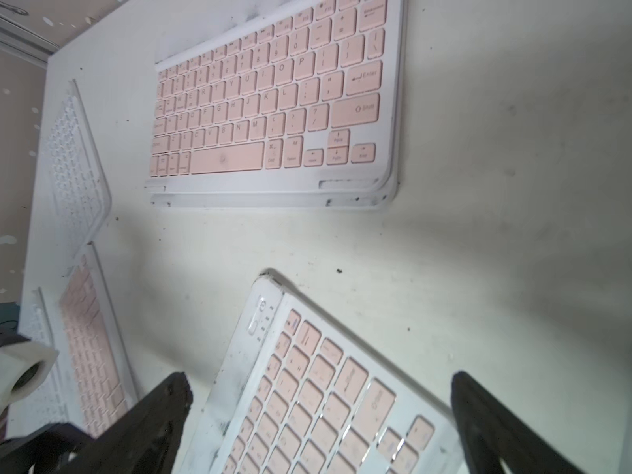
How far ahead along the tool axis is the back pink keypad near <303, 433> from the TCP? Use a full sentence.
Counting only the direction the gripper points, the back pink keypad near <303, 433> is ahead of the jaw tips by 38 mm.

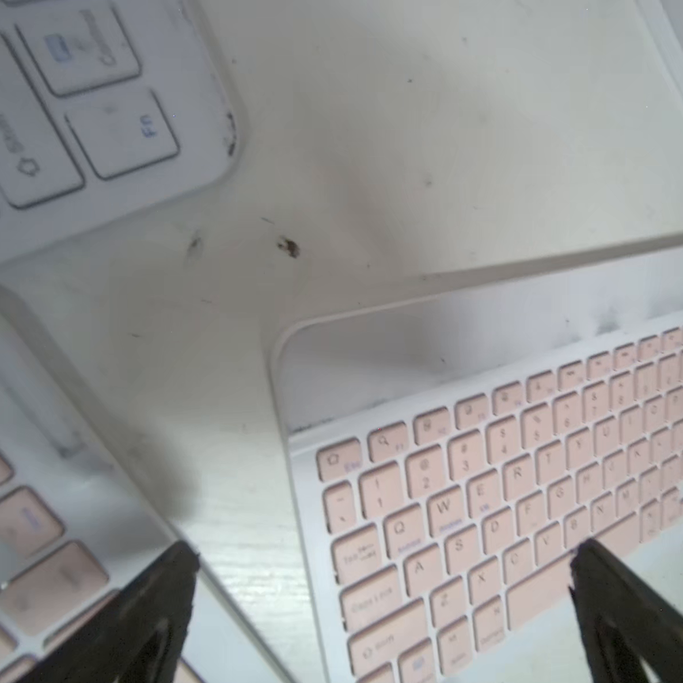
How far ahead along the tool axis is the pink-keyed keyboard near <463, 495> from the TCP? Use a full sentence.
Counting only the direction the gripper points, the pink-keyed keyboard near <463, 495> is ahead of the jaw tips by 42 mm.

